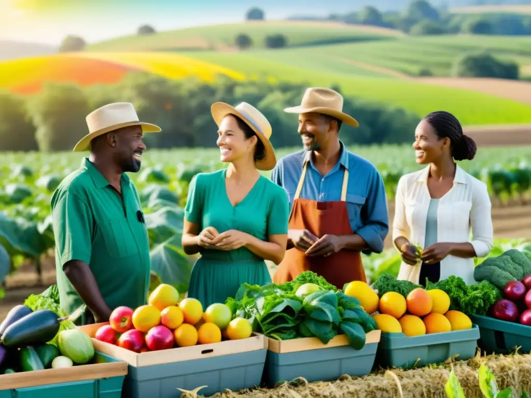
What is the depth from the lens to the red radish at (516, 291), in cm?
386.7
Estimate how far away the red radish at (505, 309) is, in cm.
381.8
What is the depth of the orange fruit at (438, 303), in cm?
364.6
